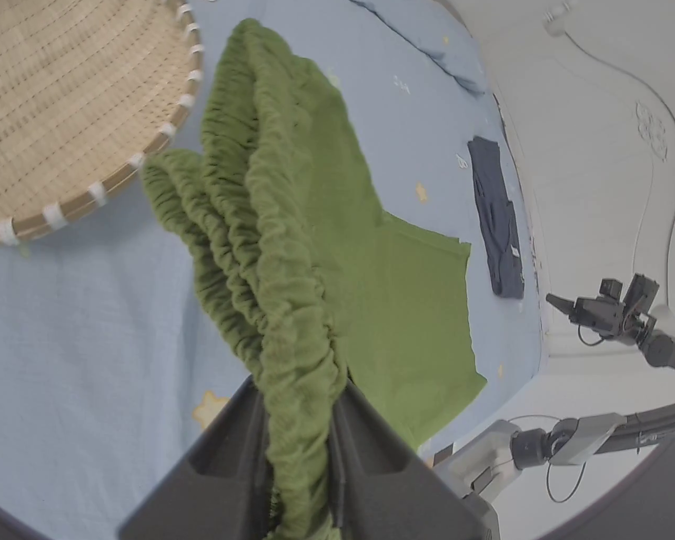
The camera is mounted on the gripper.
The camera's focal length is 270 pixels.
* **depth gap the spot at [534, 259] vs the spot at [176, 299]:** 707 mm
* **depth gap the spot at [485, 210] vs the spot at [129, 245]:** 438 mm
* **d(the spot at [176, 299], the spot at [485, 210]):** 656 mm
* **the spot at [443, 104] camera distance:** 592 mm
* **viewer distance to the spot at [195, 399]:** 194 mm
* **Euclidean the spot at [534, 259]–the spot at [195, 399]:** 1096 mm
